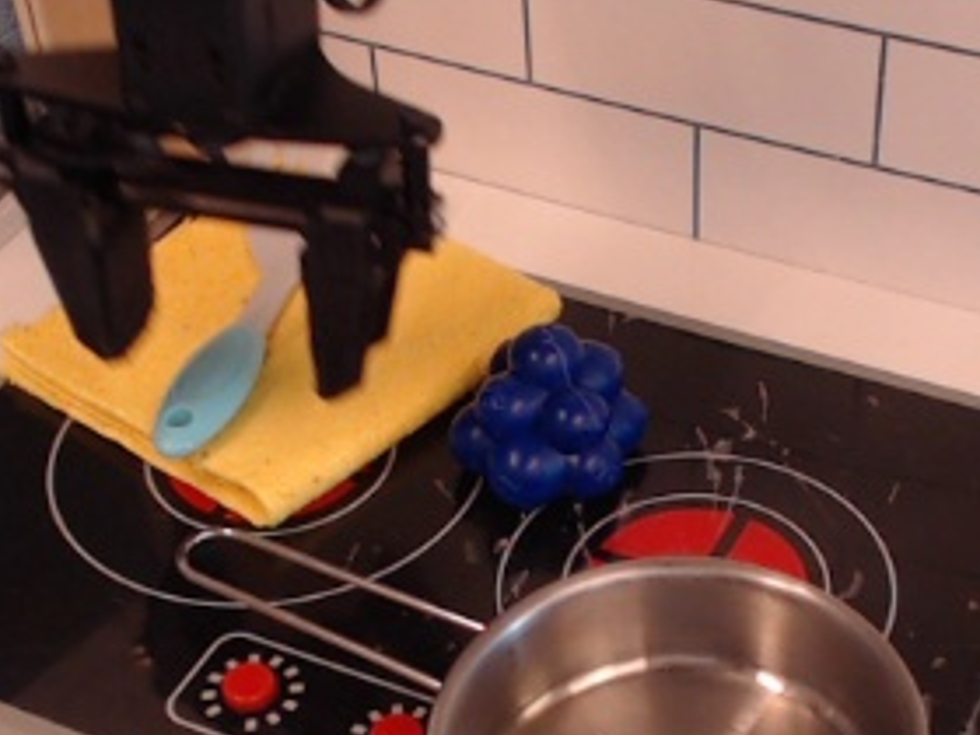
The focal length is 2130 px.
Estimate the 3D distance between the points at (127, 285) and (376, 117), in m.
0.084
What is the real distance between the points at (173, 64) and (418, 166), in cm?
5.3
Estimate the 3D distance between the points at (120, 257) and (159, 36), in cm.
6.8
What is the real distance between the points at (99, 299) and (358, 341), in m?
0.061
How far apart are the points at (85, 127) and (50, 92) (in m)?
0.017
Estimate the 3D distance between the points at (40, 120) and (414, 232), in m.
0.086
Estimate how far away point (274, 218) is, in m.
0.461
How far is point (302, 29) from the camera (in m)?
0.461
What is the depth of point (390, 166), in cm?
45.3
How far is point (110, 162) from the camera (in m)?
0.462
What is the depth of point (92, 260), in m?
0.471
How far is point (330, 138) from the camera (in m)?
0.441
